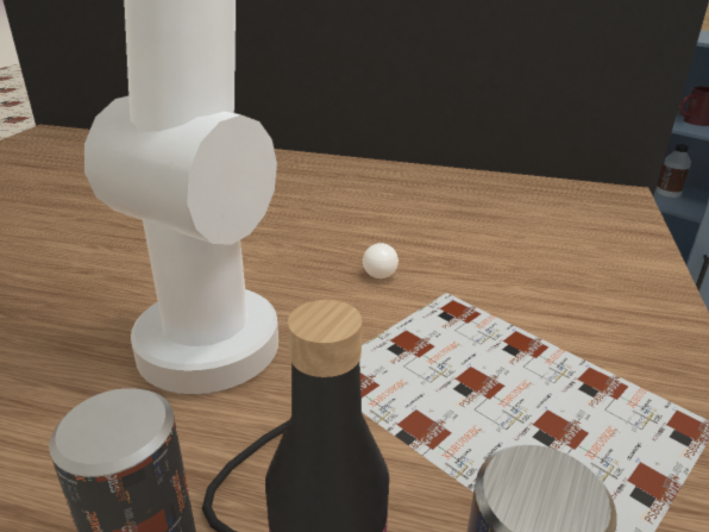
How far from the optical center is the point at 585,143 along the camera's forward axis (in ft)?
3.17

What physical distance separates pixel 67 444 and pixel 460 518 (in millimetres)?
268

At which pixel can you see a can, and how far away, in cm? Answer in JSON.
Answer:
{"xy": [125, 477], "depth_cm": 31.5}

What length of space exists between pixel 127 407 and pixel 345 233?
1.635 feet

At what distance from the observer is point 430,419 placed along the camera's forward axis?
506 millimetres

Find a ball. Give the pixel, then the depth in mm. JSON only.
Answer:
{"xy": [380, 261], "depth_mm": 682}

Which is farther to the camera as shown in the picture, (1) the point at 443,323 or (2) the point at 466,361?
(1) the point at 443,323

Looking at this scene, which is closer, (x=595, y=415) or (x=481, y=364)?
(x=595, y=415)

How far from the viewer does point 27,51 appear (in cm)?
115.4

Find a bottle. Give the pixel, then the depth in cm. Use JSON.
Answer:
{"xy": [326, 446], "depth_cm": 25.0}

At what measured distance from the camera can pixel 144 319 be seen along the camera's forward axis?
1.875 ft

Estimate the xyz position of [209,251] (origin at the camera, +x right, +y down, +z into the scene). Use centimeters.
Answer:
(-12.2, -1.2, 49.5)

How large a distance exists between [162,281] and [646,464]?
0.43 meters

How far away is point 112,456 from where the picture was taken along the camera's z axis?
1.032ft

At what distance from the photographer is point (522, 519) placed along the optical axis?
0.29m

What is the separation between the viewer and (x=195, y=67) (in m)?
0.43

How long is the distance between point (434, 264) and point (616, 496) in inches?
14.31

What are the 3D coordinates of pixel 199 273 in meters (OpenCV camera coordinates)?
(-0.132, 0.006, 0.499)

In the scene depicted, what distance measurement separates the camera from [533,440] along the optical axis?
19.10 inches
